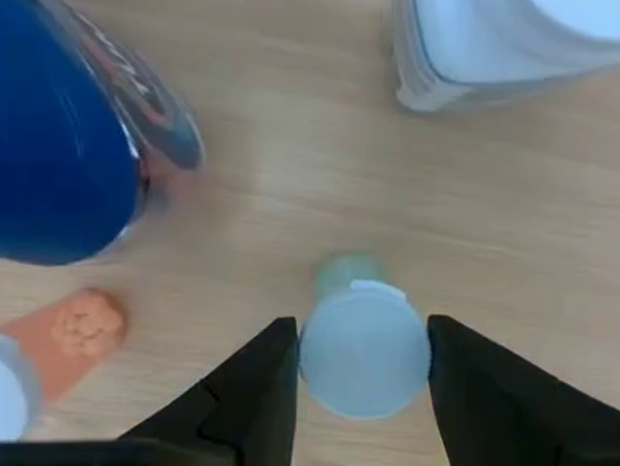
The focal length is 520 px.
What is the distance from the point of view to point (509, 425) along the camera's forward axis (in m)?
0.07

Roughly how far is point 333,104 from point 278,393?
10.1cm

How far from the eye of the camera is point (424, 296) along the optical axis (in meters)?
0.16

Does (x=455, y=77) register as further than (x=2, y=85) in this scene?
Yes

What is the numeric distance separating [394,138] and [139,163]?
86mm

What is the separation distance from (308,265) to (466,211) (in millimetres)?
52

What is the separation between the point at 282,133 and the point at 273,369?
0.308ft

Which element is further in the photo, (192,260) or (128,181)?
(192,260)

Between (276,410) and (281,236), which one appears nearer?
(276,410)

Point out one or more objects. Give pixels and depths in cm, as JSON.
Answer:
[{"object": "white bottle", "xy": [549, 23], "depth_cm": 7.5}]

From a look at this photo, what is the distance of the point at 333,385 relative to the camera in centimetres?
10.0

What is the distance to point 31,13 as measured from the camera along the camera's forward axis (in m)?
0.08

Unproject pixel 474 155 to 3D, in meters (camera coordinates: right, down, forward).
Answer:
(0.050, -0.023, 0.157)

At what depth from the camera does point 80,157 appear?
8.2 cm

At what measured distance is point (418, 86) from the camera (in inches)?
4.85

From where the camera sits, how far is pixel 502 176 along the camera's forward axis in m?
0.16

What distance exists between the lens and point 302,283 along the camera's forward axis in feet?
0.54

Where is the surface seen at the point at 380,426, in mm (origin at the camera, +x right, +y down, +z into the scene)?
(23, 64, 168)
